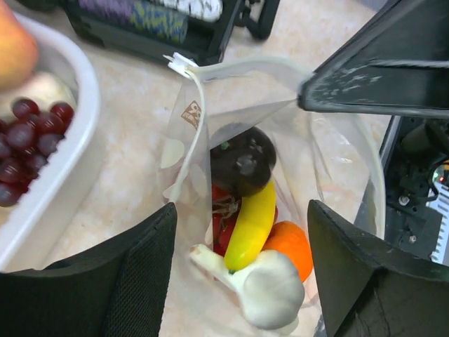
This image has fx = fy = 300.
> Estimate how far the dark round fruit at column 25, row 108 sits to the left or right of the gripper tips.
Estimate: 191 mm left.
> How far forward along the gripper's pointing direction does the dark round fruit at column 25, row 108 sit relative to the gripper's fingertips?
About 127 mm, forward only.
